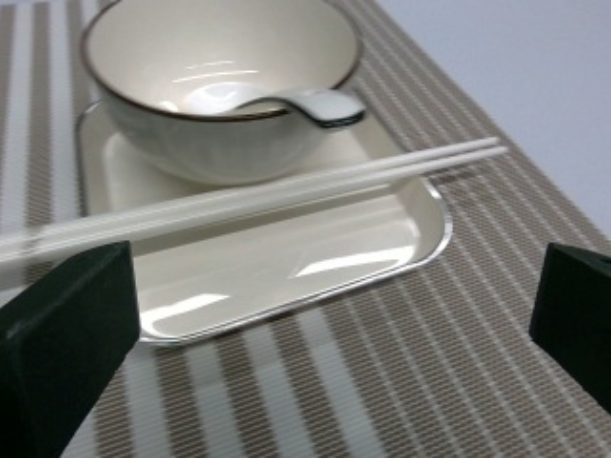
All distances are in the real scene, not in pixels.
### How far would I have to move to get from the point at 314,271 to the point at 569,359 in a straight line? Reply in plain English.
The direct distance between the point at 314,271 and the point at 569,359 works out to 11.1 centimeters.

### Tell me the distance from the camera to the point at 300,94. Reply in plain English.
The point at 300,94 appears at a camera distance of 13.6 centimeters.

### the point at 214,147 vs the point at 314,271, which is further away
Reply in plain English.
For the point at 214,147 versus the point at 314,271, the deeper object is the point at 314,271.

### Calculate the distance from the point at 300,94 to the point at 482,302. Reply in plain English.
distance from the point at 300,94 to the point at 482,302 is roughly 11.9 centimeters

